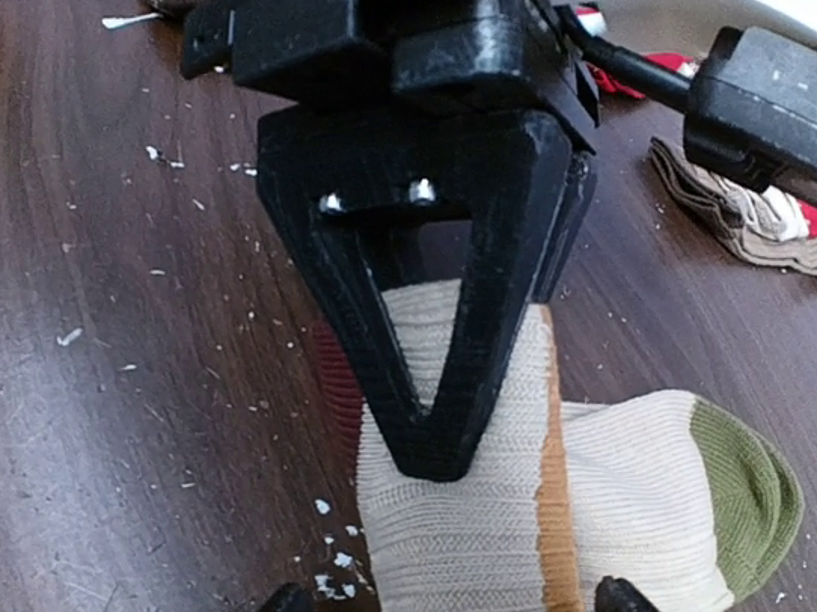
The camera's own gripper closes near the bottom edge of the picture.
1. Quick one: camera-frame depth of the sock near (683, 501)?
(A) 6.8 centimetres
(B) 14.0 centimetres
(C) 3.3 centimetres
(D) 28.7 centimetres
(B) 14.0 centimetres
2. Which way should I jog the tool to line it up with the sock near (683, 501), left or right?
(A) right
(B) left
(A) right
